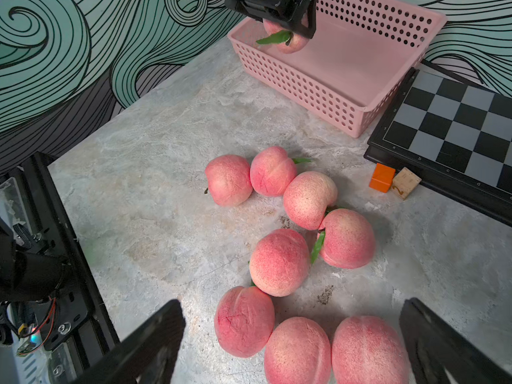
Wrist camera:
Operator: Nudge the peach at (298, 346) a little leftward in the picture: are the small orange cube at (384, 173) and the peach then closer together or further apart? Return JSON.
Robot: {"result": "further apart"}
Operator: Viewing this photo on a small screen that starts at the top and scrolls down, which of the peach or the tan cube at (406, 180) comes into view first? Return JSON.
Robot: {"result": "the tan cube"}
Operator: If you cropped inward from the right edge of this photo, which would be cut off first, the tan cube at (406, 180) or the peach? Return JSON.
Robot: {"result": "the tan cube"}
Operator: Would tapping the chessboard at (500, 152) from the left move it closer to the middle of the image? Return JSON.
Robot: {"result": "no"}
